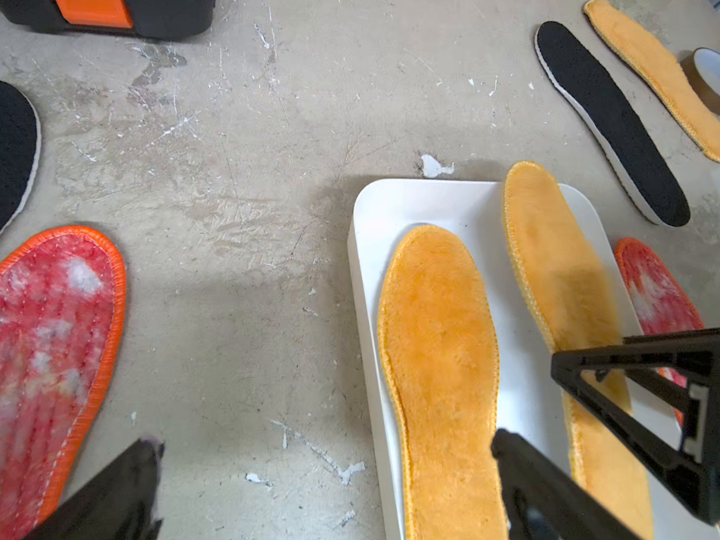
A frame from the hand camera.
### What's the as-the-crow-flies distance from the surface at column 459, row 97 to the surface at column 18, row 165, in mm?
~332 millimetres

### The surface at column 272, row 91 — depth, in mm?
~261 millimetres

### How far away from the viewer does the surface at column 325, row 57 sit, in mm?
~288 millimetres

